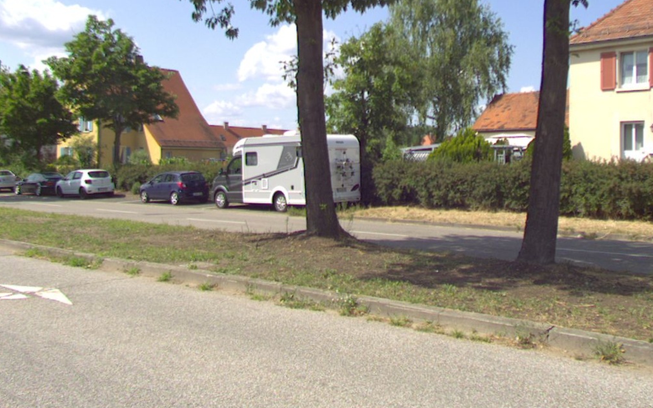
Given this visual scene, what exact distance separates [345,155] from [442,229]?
6.54 m

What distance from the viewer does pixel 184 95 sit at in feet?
208

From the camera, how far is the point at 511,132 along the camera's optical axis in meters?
31.0

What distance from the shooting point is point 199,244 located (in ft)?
34.8

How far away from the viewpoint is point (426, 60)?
1387 inches

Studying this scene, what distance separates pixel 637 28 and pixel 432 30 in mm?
12618

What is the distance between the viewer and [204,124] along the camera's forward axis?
61656 mm

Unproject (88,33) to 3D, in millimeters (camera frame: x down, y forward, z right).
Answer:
(-9939, 38361, -14303)

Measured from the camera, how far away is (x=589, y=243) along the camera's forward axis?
554 inches

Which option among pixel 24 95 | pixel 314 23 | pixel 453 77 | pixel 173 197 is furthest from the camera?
pixel 24 95

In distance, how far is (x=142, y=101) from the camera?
37007 mm

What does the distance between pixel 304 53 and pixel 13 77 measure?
43761mm

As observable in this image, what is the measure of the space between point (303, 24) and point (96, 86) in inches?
1161

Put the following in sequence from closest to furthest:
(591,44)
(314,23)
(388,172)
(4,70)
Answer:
(314,23) → (388,172) → (591,44) → (4,70)

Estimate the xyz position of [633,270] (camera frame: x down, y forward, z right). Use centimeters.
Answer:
(94, 946, 452)

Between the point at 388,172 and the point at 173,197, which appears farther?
the point at 173,197

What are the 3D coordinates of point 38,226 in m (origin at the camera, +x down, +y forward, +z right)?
(0.48, 14.91, -6.53)

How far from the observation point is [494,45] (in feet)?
116

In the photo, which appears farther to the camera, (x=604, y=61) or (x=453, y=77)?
(x=453, y=77)

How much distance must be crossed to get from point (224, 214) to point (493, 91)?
16.8 m

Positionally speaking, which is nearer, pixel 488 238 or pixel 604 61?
pixel 488 238

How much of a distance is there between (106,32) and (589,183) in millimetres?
31025

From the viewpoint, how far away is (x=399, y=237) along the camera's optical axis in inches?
590
